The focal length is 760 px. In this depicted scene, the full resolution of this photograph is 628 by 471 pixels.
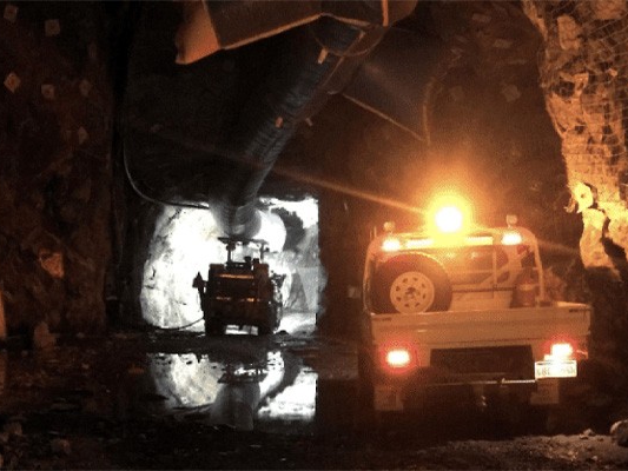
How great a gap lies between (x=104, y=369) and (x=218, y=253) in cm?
1720

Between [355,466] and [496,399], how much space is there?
270 cm

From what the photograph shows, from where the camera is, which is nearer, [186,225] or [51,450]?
[51,450]

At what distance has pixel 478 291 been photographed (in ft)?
30.4

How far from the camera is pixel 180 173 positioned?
807 inches

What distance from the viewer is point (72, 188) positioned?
16.3 m

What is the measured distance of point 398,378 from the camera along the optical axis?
783 centimetres

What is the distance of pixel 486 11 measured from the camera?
12520 millimetres

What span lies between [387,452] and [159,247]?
1786 centimetres

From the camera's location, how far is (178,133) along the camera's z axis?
60.1 ft

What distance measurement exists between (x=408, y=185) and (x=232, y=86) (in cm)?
449

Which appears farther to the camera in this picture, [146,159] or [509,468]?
[146,159]

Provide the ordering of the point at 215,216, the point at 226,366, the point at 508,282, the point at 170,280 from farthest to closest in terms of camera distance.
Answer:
1. the point at 170,280
2. the point at 215,216
3. the point at 226,366
4. the point at 508,282

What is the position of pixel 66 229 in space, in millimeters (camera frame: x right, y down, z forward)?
(-5272, -138, 16209)

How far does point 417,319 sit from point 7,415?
14.6ft

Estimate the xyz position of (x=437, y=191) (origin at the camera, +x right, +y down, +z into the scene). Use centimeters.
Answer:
(240, -86, 1470)

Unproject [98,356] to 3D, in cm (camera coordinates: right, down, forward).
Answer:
(-379, 212, 1337)

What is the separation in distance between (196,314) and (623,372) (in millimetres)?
20531

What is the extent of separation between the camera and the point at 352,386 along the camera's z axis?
10871mm

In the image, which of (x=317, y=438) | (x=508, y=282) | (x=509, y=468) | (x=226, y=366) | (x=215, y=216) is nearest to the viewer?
(x=509, y=468)

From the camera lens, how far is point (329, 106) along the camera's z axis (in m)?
18.0

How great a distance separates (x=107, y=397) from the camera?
9675 mm

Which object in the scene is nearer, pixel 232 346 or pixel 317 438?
pixel 317 438
